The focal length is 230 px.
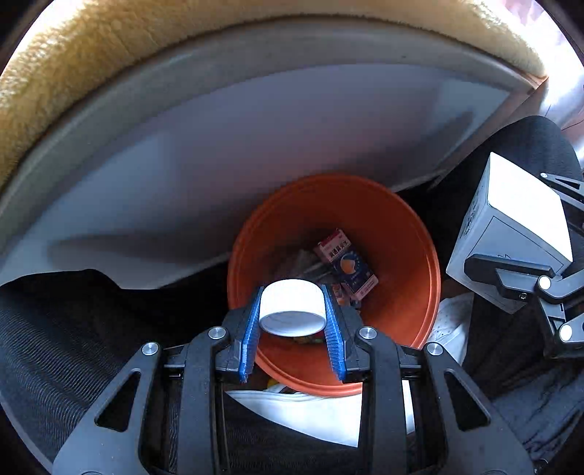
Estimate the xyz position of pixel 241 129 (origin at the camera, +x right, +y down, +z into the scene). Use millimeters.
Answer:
(-33, -69, 129)

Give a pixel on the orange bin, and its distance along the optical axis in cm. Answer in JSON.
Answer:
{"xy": [402, 238], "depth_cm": 26.7}

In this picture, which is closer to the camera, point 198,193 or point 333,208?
point 198,193

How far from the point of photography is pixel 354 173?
11.00 inches

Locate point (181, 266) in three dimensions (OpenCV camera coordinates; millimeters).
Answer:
(-184, 47, 334)

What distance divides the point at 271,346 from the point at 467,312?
0.857 feet

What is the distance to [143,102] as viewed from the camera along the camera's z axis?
62 mm

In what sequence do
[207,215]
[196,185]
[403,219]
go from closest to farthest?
1. [196,185]
2. [207,215]
3. [403,219]

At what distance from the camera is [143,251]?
8.94 inches

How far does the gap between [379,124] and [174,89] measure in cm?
17.9

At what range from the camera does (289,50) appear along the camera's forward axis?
0.227 feet

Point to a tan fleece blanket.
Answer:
(73, 73)

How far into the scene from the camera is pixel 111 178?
0.351ft

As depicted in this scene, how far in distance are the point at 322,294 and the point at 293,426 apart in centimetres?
16.7

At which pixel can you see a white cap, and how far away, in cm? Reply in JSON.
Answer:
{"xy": [292, 311], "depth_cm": 9.4}

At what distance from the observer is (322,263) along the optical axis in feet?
1.218

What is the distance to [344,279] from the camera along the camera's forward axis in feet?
1.160

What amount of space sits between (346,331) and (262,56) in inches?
4.58

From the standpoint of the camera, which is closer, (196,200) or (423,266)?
(196,200)

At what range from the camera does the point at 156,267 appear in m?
0.290
